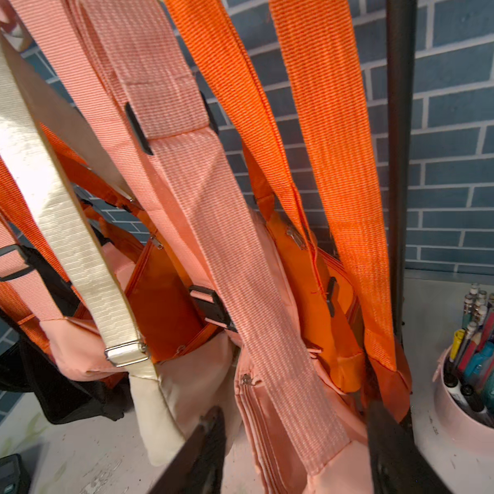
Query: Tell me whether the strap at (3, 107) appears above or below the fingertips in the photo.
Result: above
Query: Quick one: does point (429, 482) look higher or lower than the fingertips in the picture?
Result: lower
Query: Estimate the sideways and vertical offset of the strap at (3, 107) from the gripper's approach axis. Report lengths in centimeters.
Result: left 19.8 centimeters and up 8.8 centimeters
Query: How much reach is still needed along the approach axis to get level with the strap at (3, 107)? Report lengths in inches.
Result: approximately 5.8 inches
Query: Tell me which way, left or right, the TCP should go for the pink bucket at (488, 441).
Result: right
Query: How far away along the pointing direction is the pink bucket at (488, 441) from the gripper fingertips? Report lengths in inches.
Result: approximately 4.7 inches
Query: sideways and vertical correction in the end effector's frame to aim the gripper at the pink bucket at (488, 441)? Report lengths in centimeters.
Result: right 20.9 centimeters and down 20.5 centimeters
